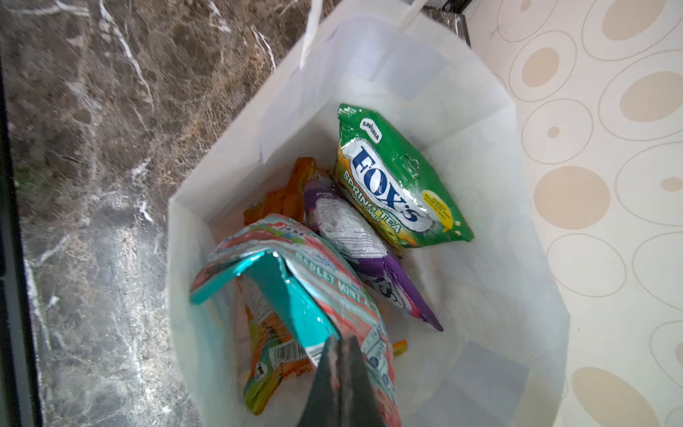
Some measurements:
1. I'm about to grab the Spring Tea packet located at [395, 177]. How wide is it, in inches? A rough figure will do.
It measures about 3 in.
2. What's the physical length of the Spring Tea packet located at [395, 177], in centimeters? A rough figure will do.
About 11 cm.
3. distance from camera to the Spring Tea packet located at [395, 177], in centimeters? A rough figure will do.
Approximately 17 cm.
